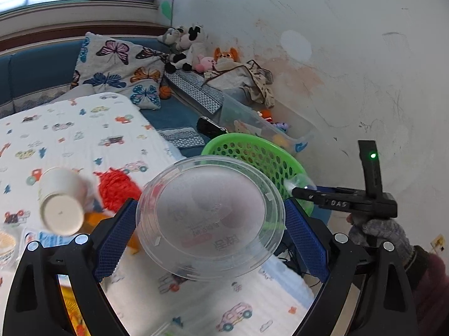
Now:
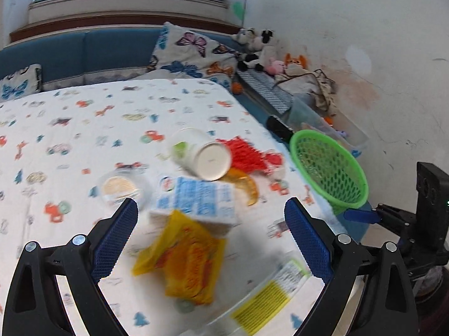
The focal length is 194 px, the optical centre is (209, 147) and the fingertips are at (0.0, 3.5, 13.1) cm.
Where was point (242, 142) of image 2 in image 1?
[116, 175]
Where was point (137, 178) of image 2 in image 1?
[19, 230]
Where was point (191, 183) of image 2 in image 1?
[50, 239]
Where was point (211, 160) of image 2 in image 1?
[60, 212]
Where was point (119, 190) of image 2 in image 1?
[2, 246]
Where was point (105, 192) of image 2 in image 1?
out of view
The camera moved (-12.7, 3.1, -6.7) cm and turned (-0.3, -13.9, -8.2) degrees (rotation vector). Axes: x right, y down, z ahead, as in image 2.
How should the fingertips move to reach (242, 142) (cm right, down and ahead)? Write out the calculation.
In image 1: (116, 175)
Lens distortion: too large to triangulate
Depth: about 33.2 cm
Right of the camera: about 5.6 cm
Down from the camera: about -0.7 cm
From the fingertips = (right, down, depth) - fingertips = (5.6, -0.7, 33.2) - (0.0, 3.5, 13.1) = (5.6, -4.2, 20.1) cm
Would the fingertips close on that exact spot? no
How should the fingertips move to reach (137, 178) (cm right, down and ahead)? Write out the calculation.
In image 1: (19, 230)
Lens distortion: too large to triangulate
Depth: about 28.4 cm
Right of the camera: about -11.2 cm
Down from the camera: about 4.9 cm
From the fingertips = (right, down, depth) - fingertips = (-11.2, 4.9, 28.4) - (0.0, 3.5, 13.1) = (-11.2, 1.4, 15.3) cm
Would the fingertips close on that exact spot? no
